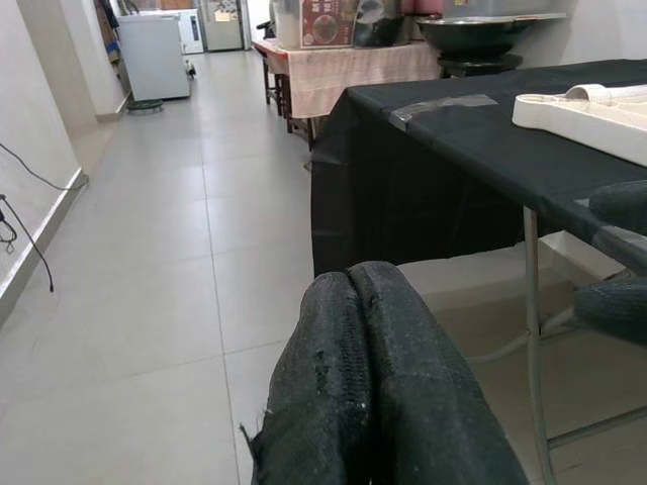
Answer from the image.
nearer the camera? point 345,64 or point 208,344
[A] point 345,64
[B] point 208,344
[B] point 208,344
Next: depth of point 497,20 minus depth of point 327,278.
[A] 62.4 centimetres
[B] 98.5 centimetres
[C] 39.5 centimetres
[B] 98.5 centimetres
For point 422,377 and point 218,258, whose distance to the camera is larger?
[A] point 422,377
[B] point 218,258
[B] point 218,258
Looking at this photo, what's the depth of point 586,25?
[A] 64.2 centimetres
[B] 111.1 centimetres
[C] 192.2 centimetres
[B] 111.1 centimetres
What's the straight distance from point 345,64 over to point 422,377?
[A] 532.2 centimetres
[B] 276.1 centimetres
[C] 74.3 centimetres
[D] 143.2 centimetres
[D] 143.2 centimetres
